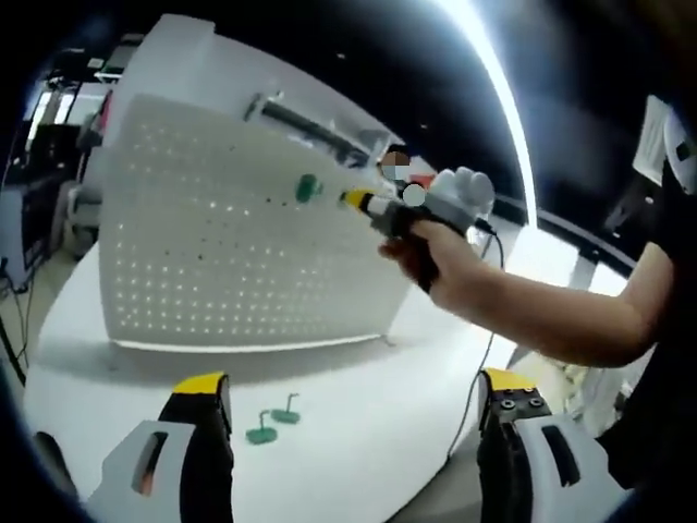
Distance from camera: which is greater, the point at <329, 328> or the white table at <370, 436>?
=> The point at <329, 328>, I'd say.
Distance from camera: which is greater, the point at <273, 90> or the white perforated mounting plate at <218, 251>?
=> The point at <273, 90>, I'd say.
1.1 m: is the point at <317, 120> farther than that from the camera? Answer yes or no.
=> Yes.
